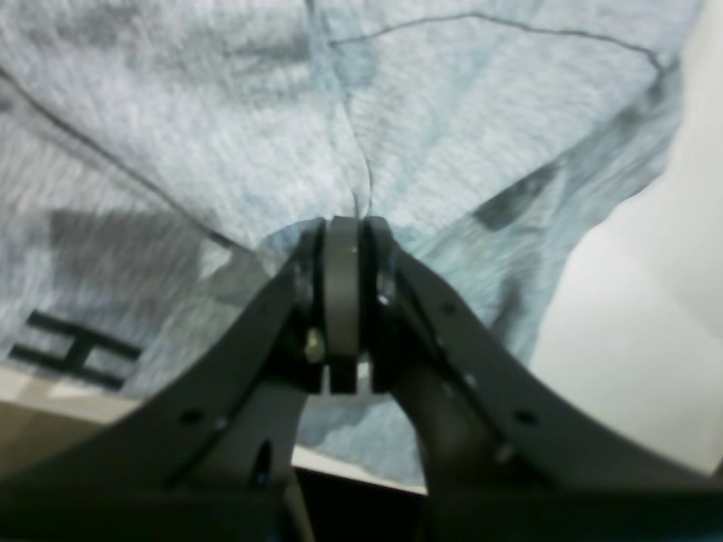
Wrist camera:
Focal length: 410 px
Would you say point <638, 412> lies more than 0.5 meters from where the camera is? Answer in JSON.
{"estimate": false}
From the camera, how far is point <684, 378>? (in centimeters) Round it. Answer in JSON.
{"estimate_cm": 27}
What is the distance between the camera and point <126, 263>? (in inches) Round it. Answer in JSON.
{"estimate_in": 5}
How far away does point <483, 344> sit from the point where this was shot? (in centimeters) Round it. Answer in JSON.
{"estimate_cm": 7}
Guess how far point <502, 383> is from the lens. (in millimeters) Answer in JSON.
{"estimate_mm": 64}
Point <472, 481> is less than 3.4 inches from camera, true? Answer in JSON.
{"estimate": true}
